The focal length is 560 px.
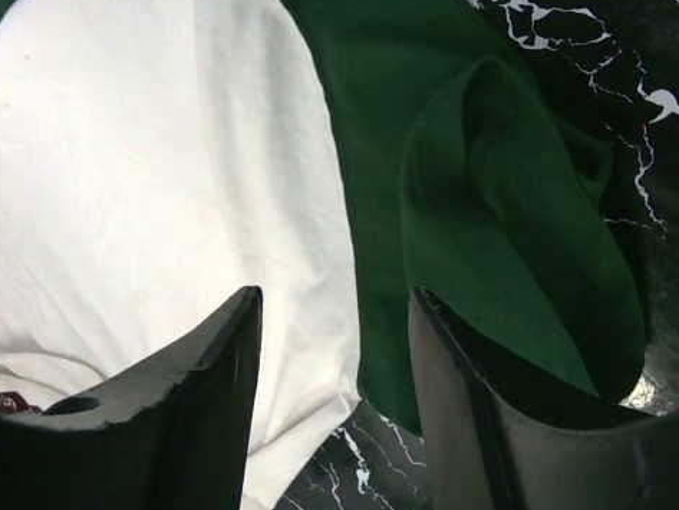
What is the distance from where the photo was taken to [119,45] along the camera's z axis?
37.0 cm

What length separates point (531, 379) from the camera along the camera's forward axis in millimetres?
87

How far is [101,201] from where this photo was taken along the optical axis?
449 mm

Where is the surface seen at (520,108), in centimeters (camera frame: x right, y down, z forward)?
(7.6, -6.2, 23.4)

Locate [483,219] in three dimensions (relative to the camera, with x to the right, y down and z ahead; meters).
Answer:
(0.063, -0.016, 0.248)

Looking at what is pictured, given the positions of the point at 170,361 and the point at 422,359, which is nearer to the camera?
the point at 170,361

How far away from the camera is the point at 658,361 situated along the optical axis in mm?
255

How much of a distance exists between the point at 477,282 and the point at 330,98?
0.129 meters

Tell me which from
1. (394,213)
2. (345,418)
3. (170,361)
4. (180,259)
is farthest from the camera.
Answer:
(180,259)

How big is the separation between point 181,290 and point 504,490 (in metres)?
0.383

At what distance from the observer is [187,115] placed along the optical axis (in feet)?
1.180

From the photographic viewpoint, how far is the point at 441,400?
4.19 inches

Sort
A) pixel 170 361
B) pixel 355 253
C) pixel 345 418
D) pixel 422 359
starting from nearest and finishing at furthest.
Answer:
pixel 170 361 < pixel 422 359 < pixel 355 253 < pixel 345 418

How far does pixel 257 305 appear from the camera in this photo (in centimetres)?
14.8

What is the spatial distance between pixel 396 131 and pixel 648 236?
12.6 centimetres

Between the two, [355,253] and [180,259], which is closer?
[355,253]

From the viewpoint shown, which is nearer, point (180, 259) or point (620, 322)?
point (620, 322)

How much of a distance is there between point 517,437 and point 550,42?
0.219 meters

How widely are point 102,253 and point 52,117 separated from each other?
117 millimetres

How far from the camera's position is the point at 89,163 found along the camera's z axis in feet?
1.447

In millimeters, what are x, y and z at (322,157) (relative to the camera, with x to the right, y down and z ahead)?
(-10, -56, 318)

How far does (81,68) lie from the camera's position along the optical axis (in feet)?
1.325

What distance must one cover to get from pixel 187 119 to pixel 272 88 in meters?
0.079
